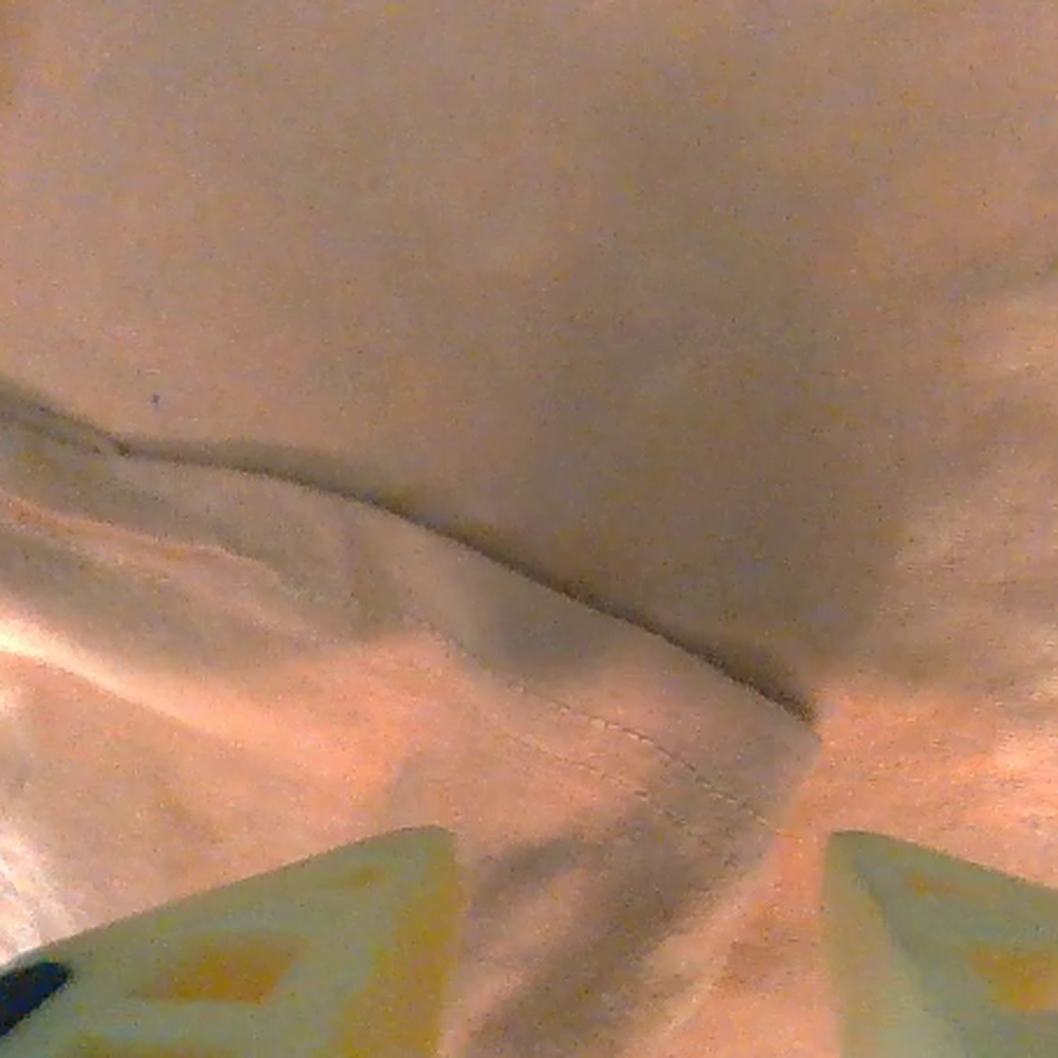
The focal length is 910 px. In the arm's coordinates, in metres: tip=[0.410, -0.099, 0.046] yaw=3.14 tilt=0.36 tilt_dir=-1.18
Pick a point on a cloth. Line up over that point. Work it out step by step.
Cloth: at (887, 342)
Going straight down, the gripper lands at: (672, 760)
Gap right in the picture ≈ 0.026 m
Gap up in the picture ≈ 0.056 m
Picture right, in the arm's axes = (cos(yaw), sin(yaw)) = (cos(3.14), sin(3.14)) = (-1.000, 0.002)
Picture up, in the arm's axes = (-sin(yaw), cos(yaw)) = (-0.002, -1.000)
Move = gap right · picture right + gap up · picture up = 0.026 · (-1.000, 0.002) + 0.056 · (-0.002, -1.000) = (-0.026, -0.056) m
New position = tip + move = (0.410, -0.099) + (-0.026, -0.056) = (0.384, -0.155) m
Distance to move = √((-0.026)² + (-0.056)²) = 0.062 m
Lined up already (within 0.02 m)? 0.062 ≥ 0.02, so no
